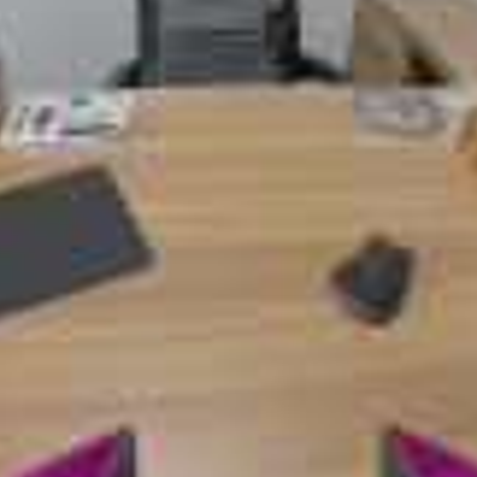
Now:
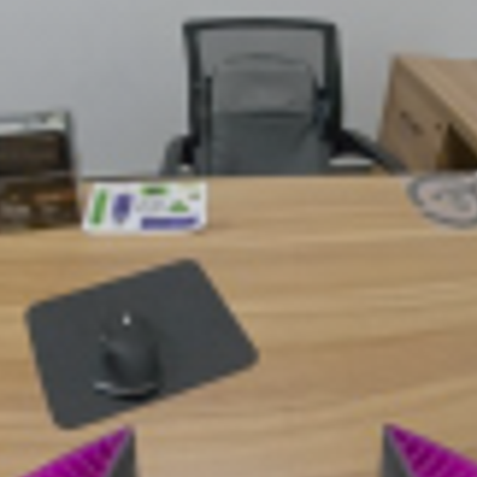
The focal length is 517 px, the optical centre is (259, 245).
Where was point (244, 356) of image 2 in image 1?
[138, 258]
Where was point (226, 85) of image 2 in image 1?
[173, 5]
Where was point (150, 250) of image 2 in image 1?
[61, 157]
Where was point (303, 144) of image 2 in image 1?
[254, 63]
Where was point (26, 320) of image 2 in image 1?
out of view
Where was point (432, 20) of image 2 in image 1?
out of view
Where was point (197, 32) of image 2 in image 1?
out of view
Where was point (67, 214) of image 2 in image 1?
out of view
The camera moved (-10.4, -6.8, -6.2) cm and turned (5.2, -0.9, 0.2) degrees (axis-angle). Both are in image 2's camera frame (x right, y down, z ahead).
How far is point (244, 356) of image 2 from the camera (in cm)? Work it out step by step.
In image 1: (138, 258)
Lens distortion: small
Corrected for the turn = (138, 258) rotated by (-5.2, 0.9, -0.2) degrees = (146, 305)
Shift in x = 146 - 244 = -98 px
Pixels from centre = 146 - 259 = -113 px
Depth = (focal length * move right - pixels from centre * move ahead) / shift = (517 * (-10.4) - (-113) * (-6.2)) / (-98) = (-5376.8 - 700.6) / (-98) = -6077.4 / (-98) = 62.0 cm
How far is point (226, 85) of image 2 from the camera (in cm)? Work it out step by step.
In image 1: (173, 5)
Lens distortion: too large to triangulate
Estimated depth: about 119.9 cm
